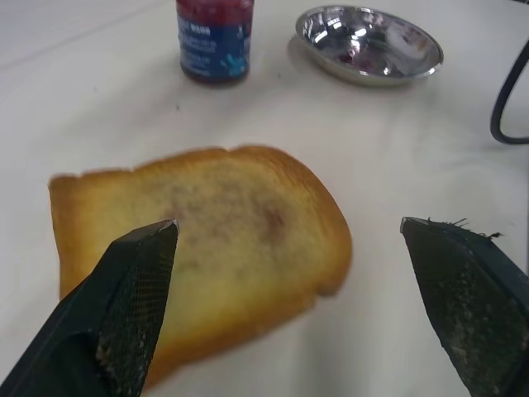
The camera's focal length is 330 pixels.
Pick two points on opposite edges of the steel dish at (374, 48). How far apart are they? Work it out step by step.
Physical span: about 13.4 cm
Opposite edges: (295, 29), (440, 65)
Apparent span = sqrt((440 - 295)^2 + (65 - 29)^2) = 149 px
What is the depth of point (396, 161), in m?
0.23
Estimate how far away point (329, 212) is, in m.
0.17
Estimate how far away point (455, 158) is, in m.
0.24
